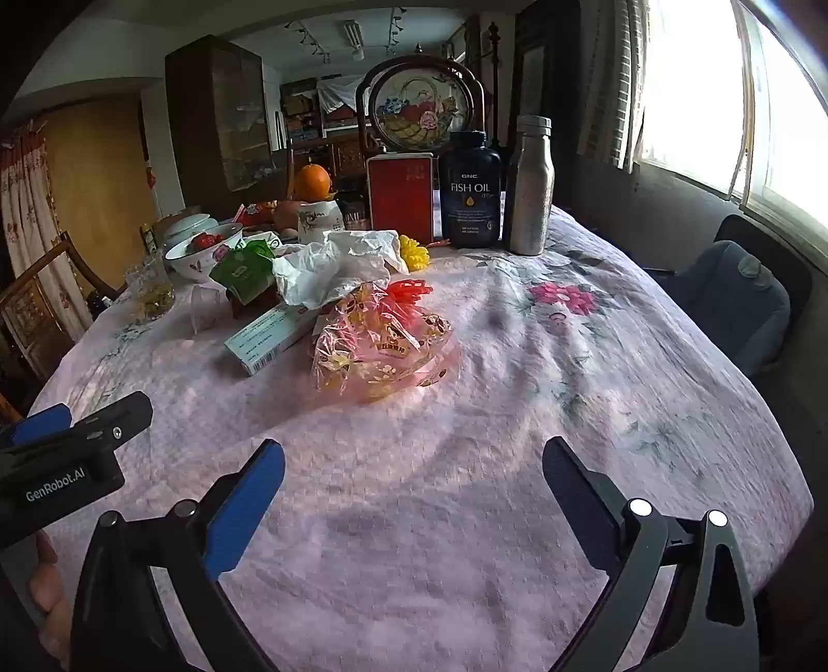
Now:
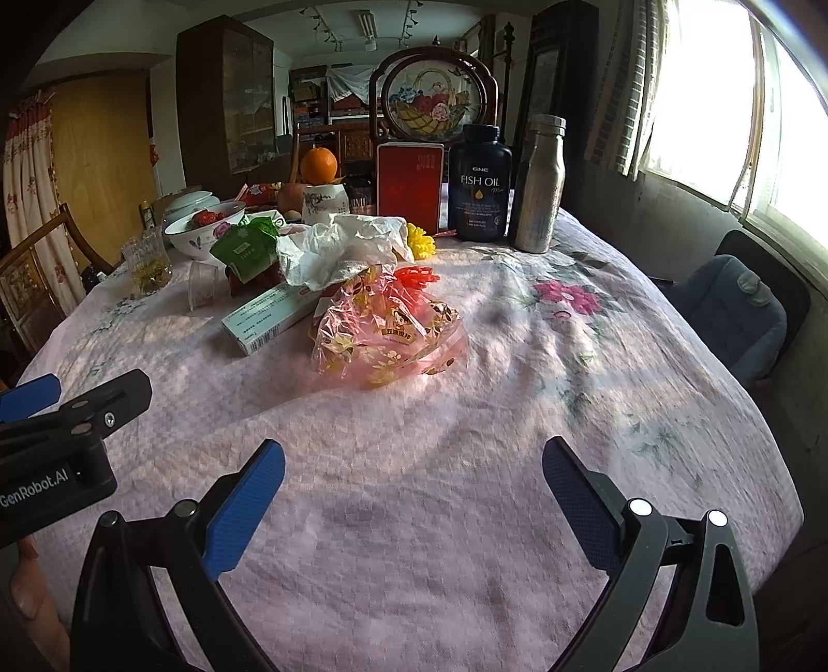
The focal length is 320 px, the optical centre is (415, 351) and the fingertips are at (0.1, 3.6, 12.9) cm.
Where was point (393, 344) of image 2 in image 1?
[388, 358]
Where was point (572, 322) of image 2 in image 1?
[567, 324]
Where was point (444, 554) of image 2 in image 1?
[443, 559]
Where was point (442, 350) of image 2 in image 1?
[438, 360]
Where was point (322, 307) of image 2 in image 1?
[319, 325]
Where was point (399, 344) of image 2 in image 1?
[394, 358]
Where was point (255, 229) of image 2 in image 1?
[251, 252]
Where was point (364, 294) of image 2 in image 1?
[358, 311]
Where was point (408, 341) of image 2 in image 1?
[402, 355]
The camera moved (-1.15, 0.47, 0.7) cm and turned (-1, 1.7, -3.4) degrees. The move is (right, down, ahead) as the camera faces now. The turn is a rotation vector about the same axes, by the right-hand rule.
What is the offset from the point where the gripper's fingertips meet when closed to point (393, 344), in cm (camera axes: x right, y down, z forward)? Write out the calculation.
Same point in image 1: (388, 358)
Lens distortion: small
Without the rotation = (388, 358) rotated by (1, -1.7, 3.4) degrees = (378, 351)
Parallax in x = 378 - 393 = -15 px
Pixels from centre = 378 - 415 = -37 px
Depth = (focal length * move right - pixels from centre * move ahead) / parallax = (320 * (-1.15) - (-37) * 0.7) / (-15) = (-368 - (-25.9)) / (-15) = -342.1 / (-15) = 22.8 cm
Right of the camera = (x - centre x) * depth / focal length = (393 - 415) * 22.8 / 320 = -1.6 cm
Down from the camera = (y - centre y) * depth / focal length = (344 - 351) * 22.8 / 320 = -0.5 cm
From the fingertips = (right, down, depth) - fingertips = (-1.6, -0.5, 22.8) - (0.1, 3.6, 12.9) = (-1.7, -4.1, 9.9) cm
If I closed now, would that point be between the fingertips? no
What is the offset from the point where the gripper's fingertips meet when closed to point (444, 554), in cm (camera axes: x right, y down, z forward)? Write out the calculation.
Same point in image 1: (443, 559)
Lens distortion: too large to triangulate
Depth by eye ~ 14.2 cm
Right of the camera ~ 1.5 cm
Down from the camera ~ 10.6 cm
From the fingertips = (right, down, depth) - fingertips = (1.5, 10.6, 14.2) - (0.1, 3.6, 12.9) = (1.4, 7.0, 1.3) cm
If I closed now, would that point be between the fingertips? no
